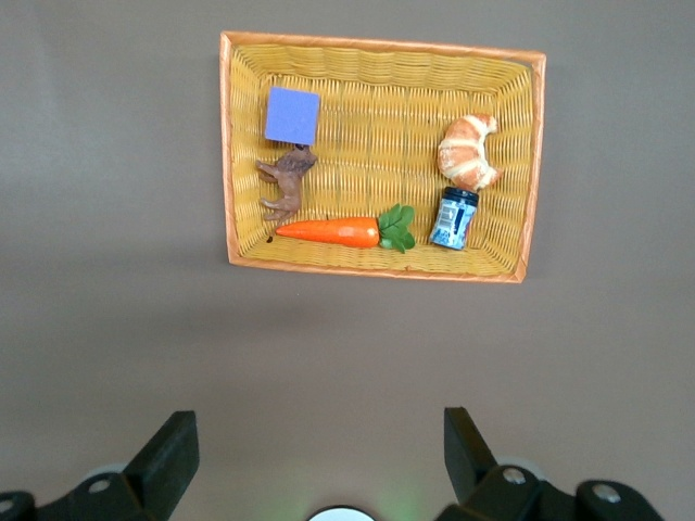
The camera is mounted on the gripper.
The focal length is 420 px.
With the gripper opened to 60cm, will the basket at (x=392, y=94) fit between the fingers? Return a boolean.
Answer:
True
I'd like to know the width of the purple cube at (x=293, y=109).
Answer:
5.8cm
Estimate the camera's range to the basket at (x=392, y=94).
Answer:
56.4cm
